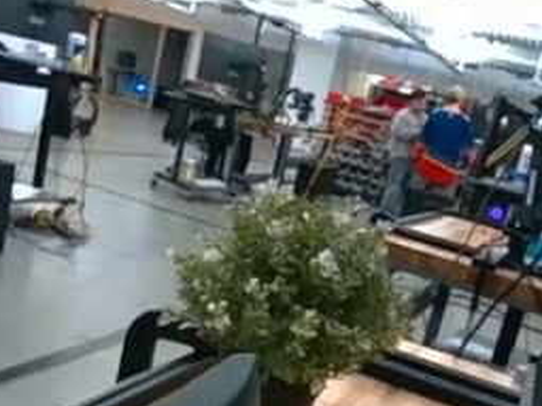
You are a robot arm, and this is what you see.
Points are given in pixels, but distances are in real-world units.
The direct distance between the point at column 226, row 49 and the point at column 103, row 243 works out to 1.77 m.
As far as I can tell, the point at column 226, row 49 is 5.15 m from the camera.
Looking through the camera, the point at column 103, row 243 is about 4.23 m away.
The nearer to the camera, of the point at column 35, row 47 and the point at column 147, row 32, is the point at column 35, row 47.
In the real scene, the point at column 147, row 32 and the point at column 185, row 160 are separated by 0.95 m, point to point.
